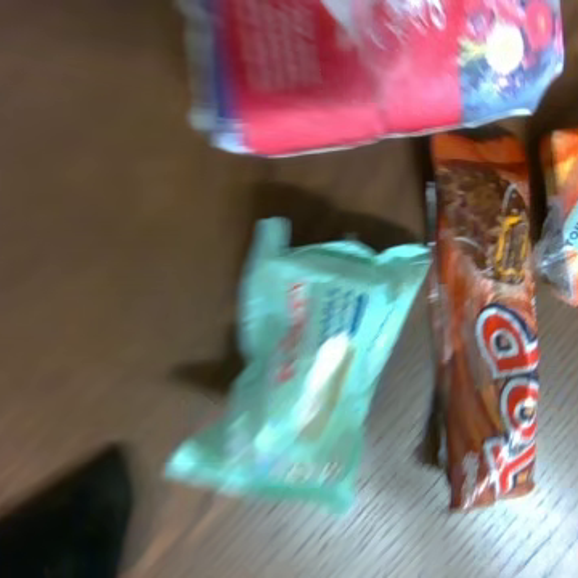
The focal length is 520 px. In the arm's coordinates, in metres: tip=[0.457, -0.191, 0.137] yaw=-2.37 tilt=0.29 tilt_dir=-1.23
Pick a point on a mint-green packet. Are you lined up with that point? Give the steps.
Mint-green packet: pixel (326, 296)
Spot straight below the gripper: (332, 331)
Gap right in the image ≈ -0.002 m
Gap up in the image ≈ 0.014 m
Image right, in the arm's axes = (cos(yaw), sin(yaw)) = (cos(-2.37), sin(-2.37)) = (-0.717, -0.697)
Image up, in the arm's axes = (-sin(yaw), cos(yaw)) = (0.697, -0.717)
Move = gap right * image right + gap up * image up = -0.002 * (-0.717, -0.697) + 0.014 * (0.697, -0.717) = (0.011, -0.009) m
Target = tip + move = (0.457, -0.191) + (0.011, -0.009) = (0.468, -0.200) m
Distance to move = sqrt(0.011^2 + (-0.009)^2) = 0.014 m
Lined up (within 0.02 m)? 0.014 < 0.02, so yes
